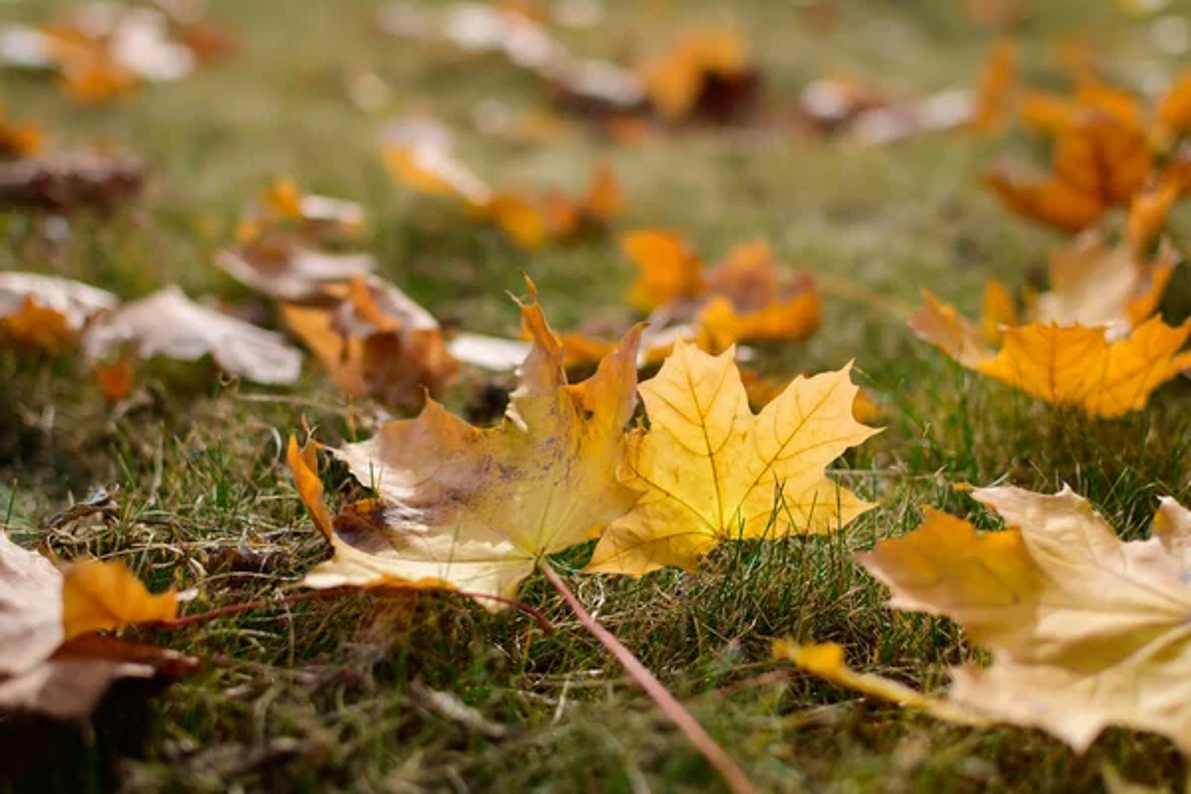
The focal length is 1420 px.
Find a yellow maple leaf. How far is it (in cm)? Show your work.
Position in the image: (489, 479)
Edge pixels: (306, 582), (632, 399)
Apparent size = √((632 - 306)² + (582 - 399)²) = 374 px
Real size ≈ 10.5 cm
Distance = focal length · real size / apparent size = 1420 · 10.5 / 374 = 39.9 cm
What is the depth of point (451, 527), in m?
0.40
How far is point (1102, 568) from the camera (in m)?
0.36
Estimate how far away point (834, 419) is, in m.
0.40
